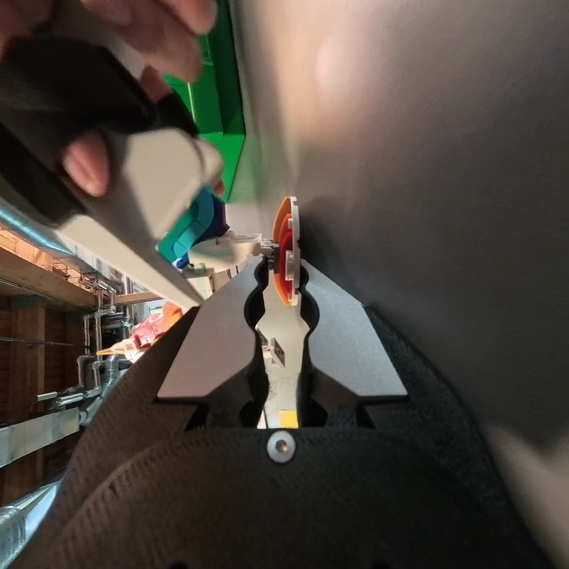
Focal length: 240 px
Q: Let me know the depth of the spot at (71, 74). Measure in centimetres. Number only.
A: 7.5
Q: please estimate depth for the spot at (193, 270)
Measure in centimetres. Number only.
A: 13.6
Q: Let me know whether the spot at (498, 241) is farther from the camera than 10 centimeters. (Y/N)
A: N
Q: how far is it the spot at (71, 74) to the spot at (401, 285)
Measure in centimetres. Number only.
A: 12.6
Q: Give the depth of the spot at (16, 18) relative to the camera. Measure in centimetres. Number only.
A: 7.8
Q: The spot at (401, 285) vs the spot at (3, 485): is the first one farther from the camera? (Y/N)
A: N
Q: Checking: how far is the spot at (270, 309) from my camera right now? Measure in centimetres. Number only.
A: 26.8
